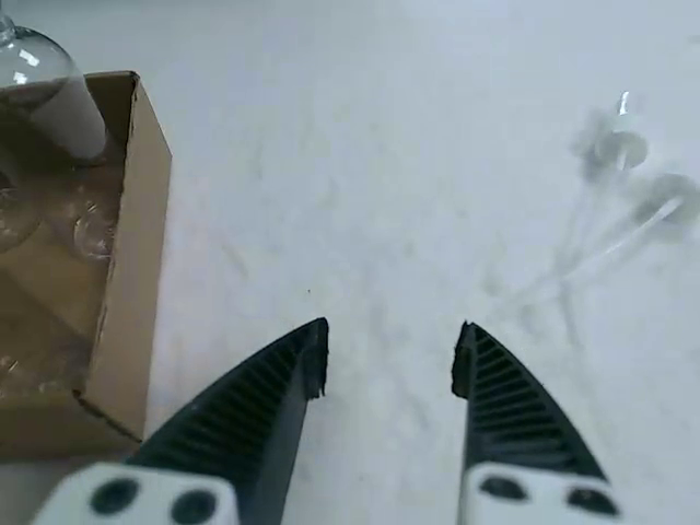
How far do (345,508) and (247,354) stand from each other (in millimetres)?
75

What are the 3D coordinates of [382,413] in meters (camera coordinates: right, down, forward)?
(0.009, 0.061, 0.200)

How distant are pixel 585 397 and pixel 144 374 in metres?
0.181

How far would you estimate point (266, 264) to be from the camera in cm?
24.3

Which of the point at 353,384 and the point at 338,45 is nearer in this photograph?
the point at 353,384

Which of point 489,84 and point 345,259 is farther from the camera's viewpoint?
point 489,84

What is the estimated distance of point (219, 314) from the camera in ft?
0.747

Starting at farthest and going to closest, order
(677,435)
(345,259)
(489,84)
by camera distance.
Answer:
(489,84) → (345,259) → (677,435)

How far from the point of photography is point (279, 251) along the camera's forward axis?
0.811ft

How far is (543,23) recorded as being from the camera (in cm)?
35.9

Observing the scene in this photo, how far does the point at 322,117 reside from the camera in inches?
12.02

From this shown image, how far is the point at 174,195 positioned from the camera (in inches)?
10.68

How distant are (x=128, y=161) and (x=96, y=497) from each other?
174 mm

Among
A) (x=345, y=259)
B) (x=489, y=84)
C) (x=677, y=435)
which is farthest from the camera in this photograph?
(x=489, y=84)

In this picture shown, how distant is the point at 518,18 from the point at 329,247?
24.7cm

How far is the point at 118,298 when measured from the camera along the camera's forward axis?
0.185 m

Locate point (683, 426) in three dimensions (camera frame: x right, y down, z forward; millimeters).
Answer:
(128, 65, 196)

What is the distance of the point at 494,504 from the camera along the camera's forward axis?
73mm

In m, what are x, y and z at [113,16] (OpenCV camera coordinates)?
(-0.190, -0.189, 0.380)

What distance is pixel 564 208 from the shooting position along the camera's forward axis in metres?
0.259

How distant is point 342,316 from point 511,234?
9.6 cm

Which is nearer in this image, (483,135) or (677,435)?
(677,435)

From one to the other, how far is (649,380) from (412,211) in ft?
0.430
